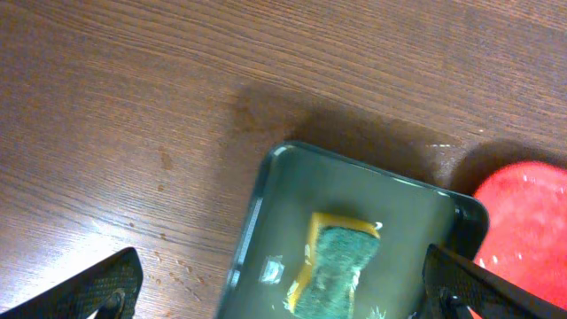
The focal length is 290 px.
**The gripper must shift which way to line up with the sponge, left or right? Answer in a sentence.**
To center on the sponge, the arm must translate right.

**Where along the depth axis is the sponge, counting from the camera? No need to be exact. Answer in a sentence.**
Looking through the camera, the sponge is about 24 centimetres away.

